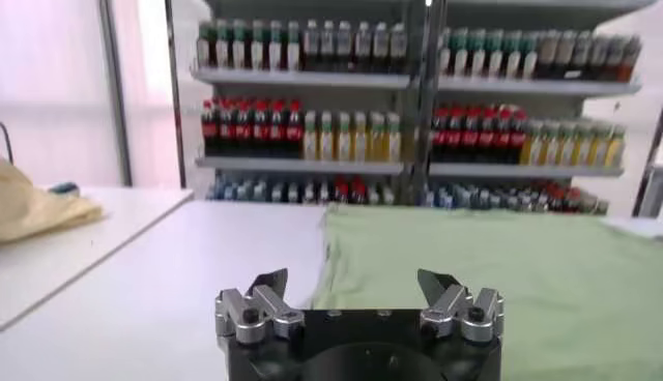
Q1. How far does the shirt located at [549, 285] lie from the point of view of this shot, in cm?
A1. 43

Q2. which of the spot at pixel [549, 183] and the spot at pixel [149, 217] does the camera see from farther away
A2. spot at pixel [549, 183]

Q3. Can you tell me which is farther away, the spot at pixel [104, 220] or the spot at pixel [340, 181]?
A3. spot at pixel [340, 181]

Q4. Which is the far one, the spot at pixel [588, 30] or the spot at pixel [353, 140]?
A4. spot at pixel [588, 30]

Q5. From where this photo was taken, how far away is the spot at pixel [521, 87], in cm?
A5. 140

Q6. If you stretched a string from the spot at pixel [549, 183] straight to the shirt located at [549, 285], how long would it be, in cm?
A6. 147

